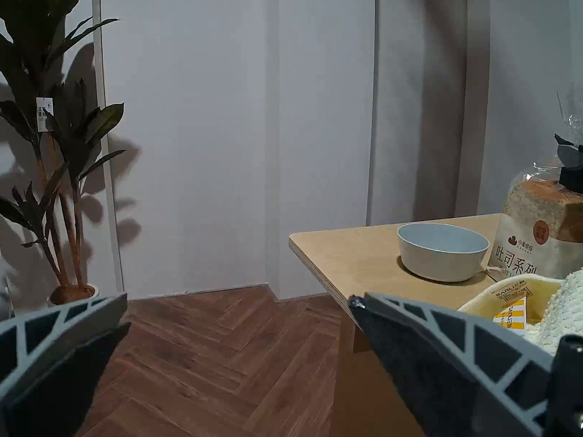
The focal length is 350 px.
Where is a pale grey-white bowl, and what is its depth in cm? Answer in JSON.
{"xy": [427, 259], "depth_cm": 42.3}
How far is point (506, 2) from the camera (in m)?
1.813
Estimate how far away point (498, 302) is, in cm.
31.1
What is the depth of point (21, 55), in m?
1.124
